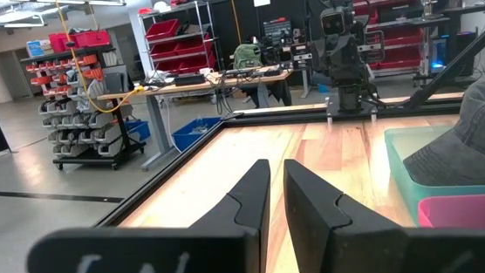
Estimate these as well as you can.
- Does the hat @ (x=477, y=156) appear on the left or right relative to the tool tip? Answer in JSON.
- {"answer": "right"}
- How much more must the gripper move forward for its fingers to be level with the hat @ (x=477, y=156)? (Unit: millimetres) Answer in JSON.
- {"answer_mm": 207}
